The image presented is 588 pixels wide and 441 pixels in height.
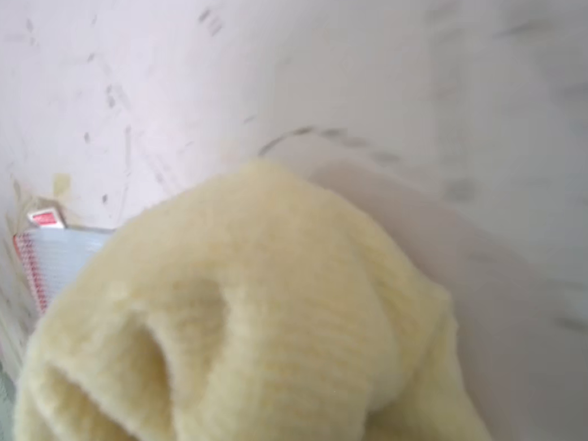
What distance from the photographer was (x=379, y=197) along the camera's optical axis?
8.4 cm

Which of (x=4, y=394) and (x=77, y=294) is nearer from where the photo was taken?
(x=77, y=294)

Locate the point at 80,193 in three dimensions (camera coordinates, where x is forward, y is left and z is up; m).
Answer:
(0.170, 0.102, 0.012)

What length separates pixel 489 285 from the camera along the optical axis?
78mm

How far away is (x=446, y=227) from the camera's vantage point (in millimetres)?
78

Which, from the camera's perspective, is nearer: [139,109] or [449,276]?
[449,276]

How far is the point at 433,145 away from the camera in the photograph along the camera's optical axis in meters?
0.07

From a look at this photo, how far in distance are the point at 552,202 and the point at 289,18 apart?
58 millimetres

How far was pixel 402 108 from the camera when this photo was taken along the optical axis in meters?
0.07

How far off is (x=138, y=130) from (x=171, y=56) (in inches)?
1.30

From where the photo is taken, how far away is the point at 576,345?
0.244 ft

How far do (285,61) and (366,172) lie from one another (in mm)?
29

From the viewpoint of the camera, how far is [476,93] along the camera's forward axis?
0.07 meters

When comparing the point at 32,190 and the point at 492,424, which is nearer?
the point at 492,424

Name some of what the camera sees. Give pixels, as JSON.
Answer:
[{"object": "cloth", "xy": [243, 346]}]

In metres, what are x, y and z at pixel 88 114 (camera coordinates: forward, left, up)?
(0.140, 0.082, 0.040)

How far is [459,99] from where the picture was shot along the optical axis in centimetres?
6.8
